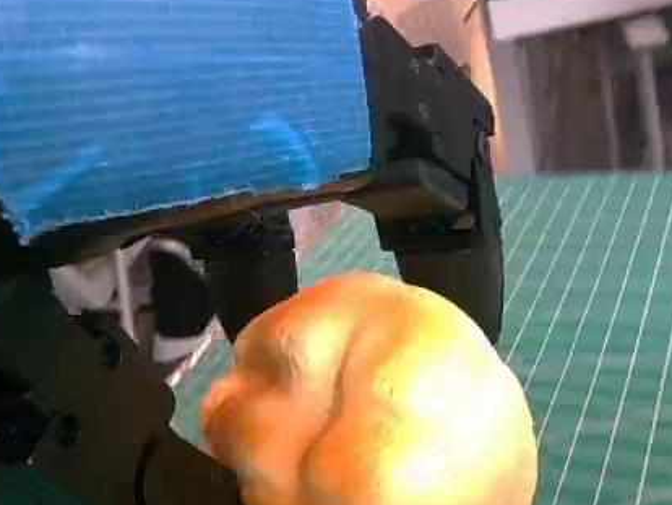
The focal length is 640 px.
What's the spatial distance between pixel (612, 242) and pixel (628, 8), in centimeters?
79.6
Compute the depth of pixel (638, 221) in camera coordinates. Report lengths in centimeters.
26.0
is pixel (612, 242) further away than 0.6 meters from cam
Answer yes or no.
No.
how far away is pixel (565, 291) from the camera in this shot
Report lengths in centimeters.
23.4
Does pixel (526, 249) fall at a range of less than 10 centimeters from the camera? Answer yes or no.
No.
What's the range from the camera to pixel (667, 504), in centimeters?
14.7
